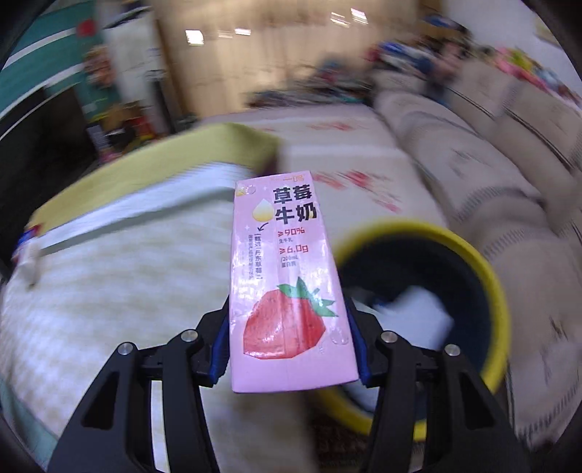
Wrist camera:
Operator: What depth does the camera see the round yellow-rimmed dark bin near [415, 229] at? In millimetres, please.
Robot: Looks like 238 mm.
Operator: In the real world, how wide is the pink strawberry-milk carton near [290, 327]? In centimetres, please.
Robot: Somewhere near 4.5 cm.
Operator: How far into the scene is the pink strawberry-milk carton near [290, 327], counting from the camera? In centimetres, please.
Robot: It's 8.0 cm away.
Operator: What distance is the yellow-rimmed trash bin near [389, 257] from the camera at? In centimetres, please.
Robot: 26.0 cm from the camera.
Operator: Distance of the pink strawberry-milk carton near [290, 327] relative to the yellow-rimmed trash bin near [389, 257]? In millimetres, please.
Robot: Somewhere around 220 mm.
